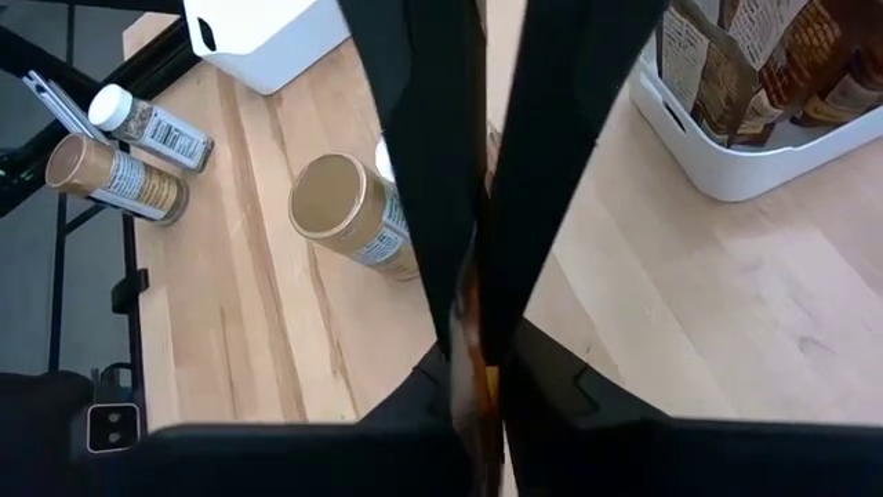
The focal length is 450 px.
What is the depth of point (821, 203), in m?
0.262
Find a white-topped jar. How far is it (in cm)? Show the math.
Location: (124, 115)
Edges: (141, 148), (161, 107)
Span in pixels = sqrt((161 - 141)^2 + (148 - 107)^2) = 46 px
Physical span ≈ 4.7 cm
Distance = focal length * physical span / span in pixels = 450 * 4.7 / 46 = 46.0 cm
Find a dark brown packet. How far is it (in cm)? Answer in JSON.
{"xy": [727, 78], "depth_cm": 20.2}
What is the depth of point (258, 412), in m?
0.382
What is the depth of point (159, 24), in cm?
64.2
